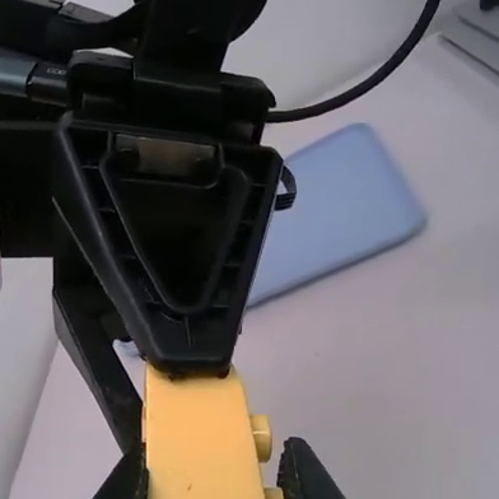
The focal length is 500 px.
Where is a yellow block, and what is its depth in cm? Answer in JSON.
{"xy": [200, 476], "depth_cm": 8.1}
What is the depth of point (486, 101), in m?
0.587
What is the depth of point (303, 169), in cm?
69.0
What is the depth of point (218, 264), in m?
0.116
